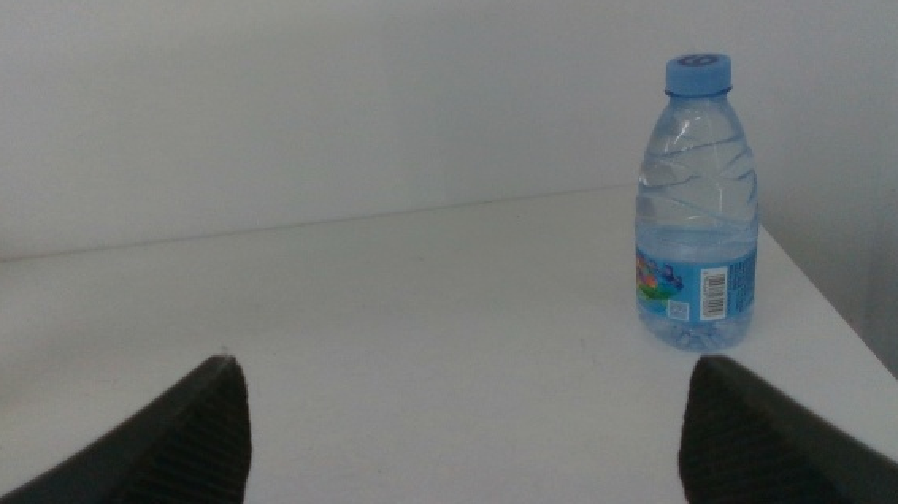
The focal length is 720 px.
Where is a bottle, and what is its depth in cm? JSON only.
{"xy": [698, 213], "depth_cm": 37.9}
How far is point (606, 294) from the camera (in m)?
0.488
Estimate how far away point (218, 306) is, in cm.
53.8
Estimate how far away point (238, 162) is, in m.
0.648
